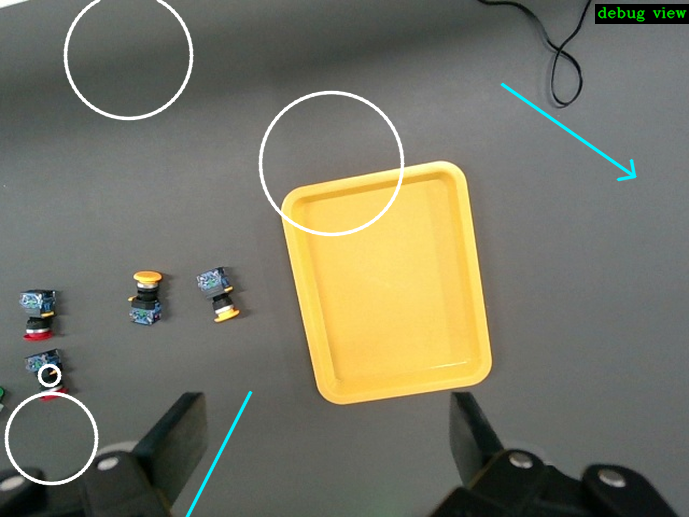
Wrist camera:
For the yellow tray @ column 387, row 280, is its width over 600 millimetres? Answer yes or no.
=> no
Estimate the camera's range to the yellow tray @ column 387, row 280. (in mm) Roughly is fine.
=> 631
